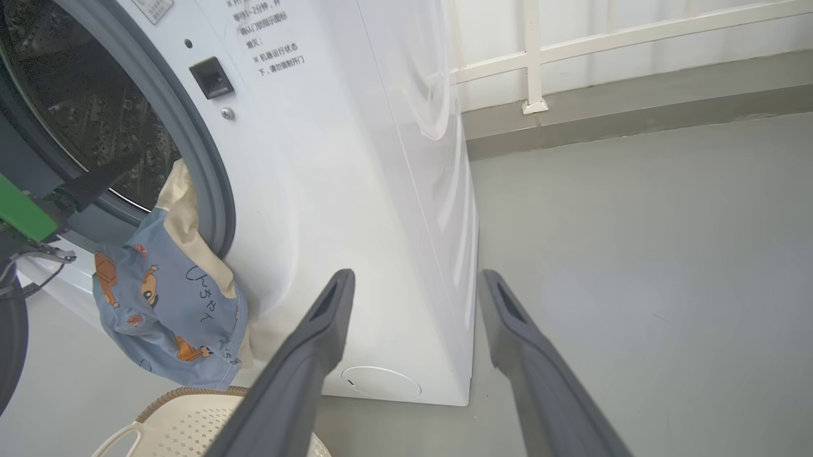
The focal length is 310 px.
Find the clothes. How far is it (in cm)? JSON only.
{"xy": [165, 299], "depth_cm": 27.0}
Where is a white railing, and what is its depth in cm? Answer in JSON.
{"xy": [533, 57], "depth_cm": 82.0}
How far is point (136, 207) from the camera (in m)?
0.41
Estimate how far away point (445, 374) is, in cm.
34.4
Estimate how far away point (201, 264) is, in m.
0.29
